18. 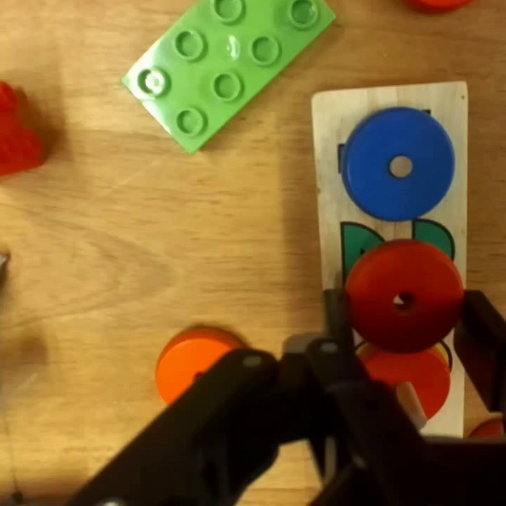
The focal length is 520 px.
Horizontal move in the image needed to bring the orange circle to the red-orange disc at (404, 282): right.
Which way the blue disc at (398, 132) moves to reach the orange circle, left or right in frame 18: left.
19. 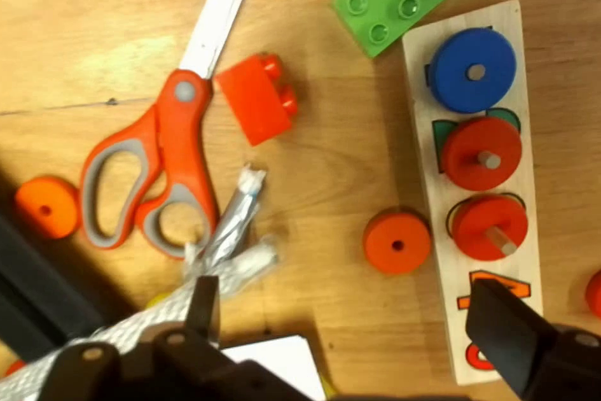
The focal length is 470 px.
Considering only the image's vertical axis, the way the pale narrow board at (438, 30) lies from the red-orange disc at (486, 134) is up.
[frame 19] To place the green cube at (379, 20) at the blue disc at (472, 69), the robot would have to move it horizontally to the right in the image.
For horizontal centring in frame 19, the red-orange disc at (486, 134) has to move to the left.
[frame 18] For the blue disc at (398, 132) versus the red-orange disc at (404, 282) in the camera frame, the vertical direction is up.
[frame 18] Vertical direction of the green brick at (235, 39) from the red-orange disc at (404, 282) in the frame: up
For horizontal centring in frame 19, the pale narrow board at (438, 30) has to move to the left.
